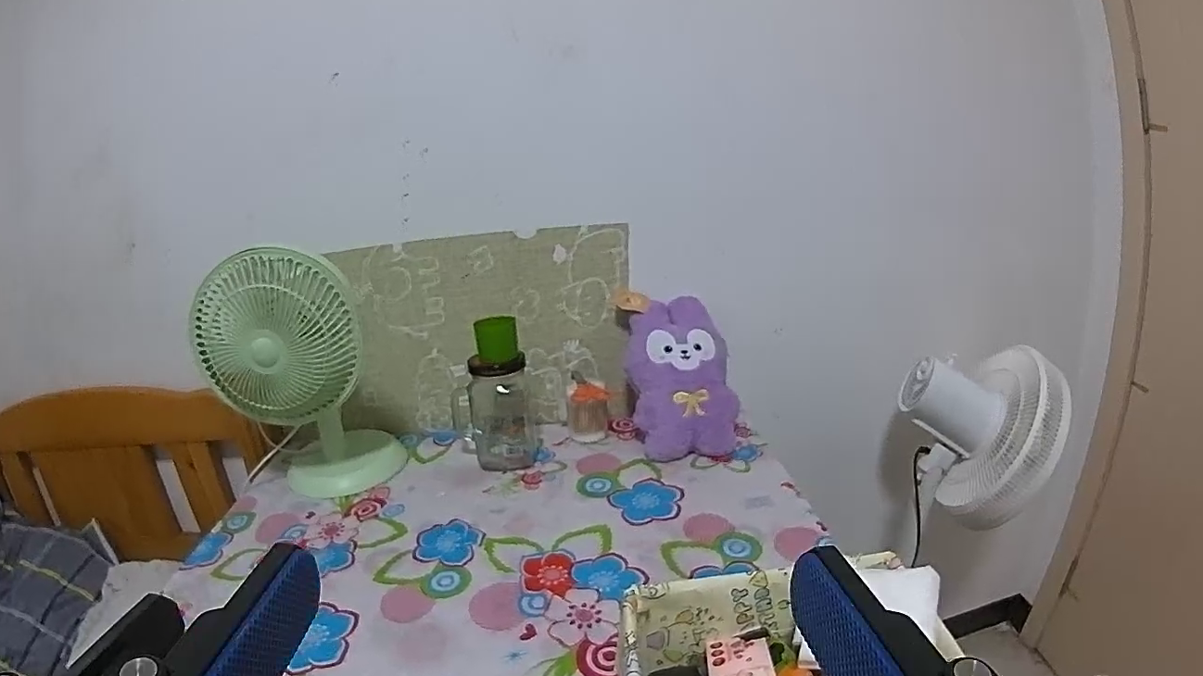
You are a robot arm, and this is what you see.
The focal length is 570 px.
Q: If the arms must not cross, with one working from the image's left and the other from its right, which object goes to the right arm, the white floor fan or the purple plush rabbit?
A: The white floor fan
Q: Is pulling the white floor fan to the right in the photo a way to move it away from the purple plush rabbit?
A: Yes
